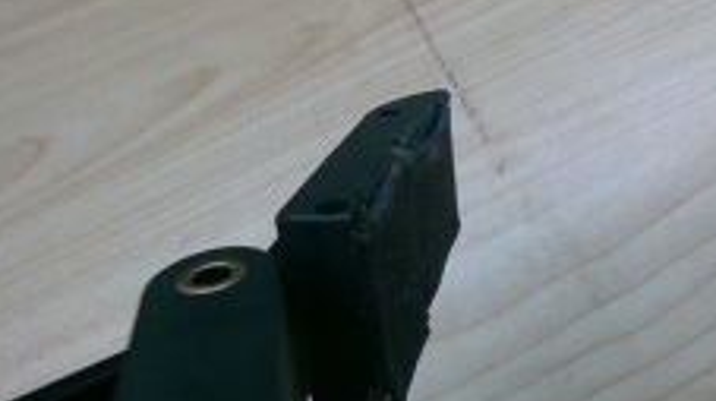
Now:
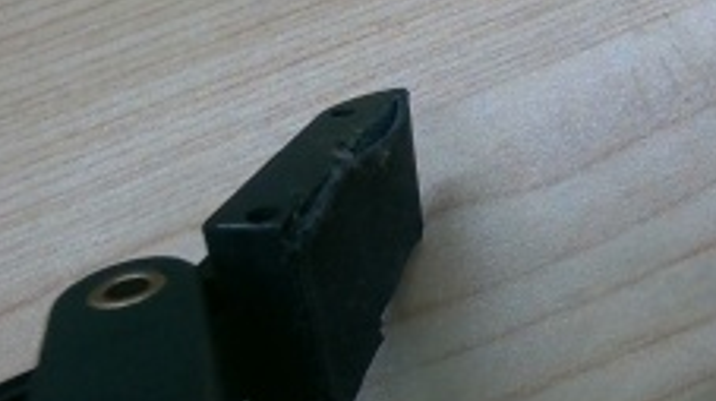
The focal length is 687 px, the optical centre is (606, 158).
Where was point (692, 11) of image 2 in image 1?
[564, 204]
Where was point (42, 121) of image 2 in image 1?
hidden
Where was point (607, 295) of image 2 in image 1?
[510, 395]
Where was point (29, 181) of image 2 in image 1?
hidden
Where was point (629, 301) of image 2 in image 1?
[523, 398]
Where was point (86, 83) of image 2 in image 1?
hidden
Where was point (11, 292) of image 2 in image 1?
out of view
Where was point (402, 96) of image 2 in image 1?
on the gripper
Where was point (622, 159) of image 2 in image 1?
[520, 307]
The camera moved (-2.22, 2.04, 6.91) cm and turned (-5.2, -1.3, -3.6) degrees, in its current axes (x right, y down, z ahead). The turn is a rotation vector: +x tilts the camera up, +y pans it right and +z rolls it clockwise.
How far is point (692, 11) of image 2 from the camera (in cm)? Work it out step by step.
Same point in image 1: (564, 204)
Lens distortion: small
Without the rotation = (564, 204) rotated by (5.2, 1.3, 3.6) degrees = (579, 139)
Parallax in y = 139 - 11 = 128 px
Pixels from centre = 139 - 158 = -19 px
Depth = (focal length × move down - pixels from centre × move ahead) / parallax = (687 × 2.04 - (-19) × 6.91) / 128 = (1401.48 - (-131.29)) / 128 = 1532.77 / 128 = 12.0 cm
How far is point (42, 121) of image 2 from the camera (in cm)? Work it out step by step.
Same point in image 1: hidden, so can't triangulate
Depth by eye ≈ 10.8 cm
